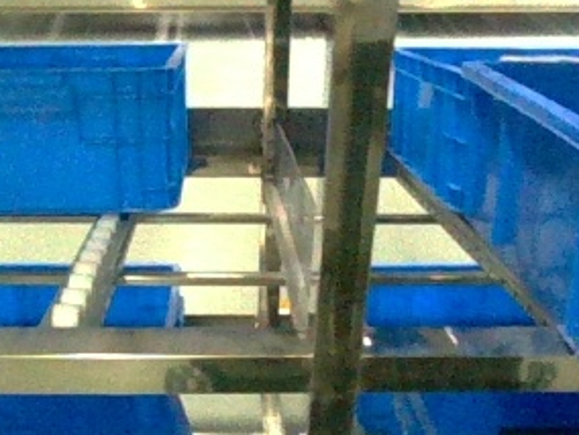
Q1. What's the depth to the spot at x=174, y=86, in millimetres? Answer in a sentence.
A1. From where the picture was taken, the spot at x=174, y=86 is about 930 mm away.

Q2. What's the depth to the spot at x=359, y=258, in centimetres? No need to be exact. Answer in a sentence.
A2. The spot at x=359, y=258 sits 58 cm from the camera.

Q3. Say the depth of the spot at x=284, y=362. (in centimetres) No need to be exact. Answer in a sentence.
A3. The camera sees the spot at x=284, y=362 at a depth of 63 cm.

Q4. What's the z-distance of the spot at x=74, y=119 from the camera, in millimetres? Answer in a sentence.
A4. The distance between the lens and the spot at x=74, y=119 is 894 mm.

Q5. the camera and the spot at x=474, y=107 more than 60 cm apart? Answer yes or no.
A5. yes

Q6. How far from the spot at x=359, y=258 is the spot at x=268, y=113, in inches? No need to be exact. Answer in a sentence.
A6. The Euclidean distance from the spot at x=268, y=113 to the spot at x=359, y=258 measures 29 in.

